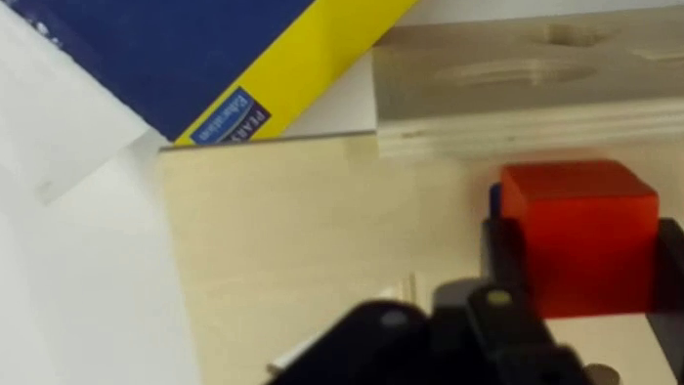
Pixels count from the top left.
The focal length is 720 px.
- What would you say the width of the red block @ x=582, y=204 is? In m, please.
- Best guess: 0.03 meters.
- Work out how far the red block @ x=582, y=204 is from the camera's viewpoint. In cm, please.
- It's about 16 centimeters away.
